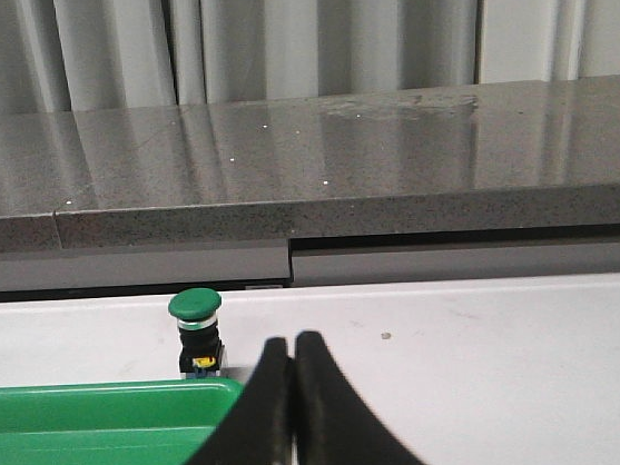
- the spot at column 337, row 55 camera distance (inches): 44.3
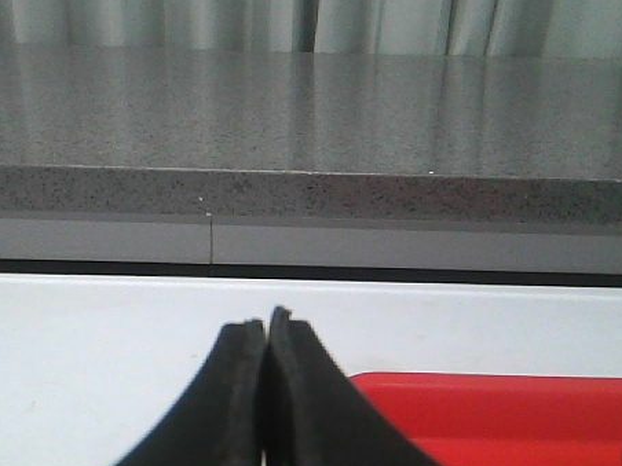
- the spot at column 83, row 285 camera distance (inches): 21.4
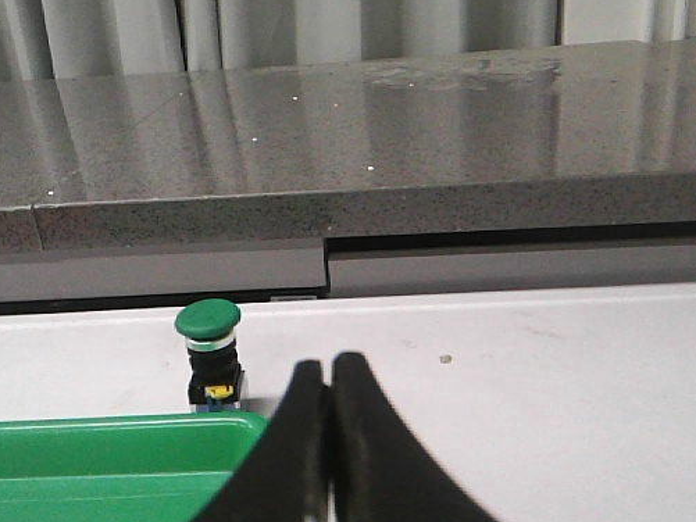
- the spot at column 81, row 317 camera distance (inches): 22.4
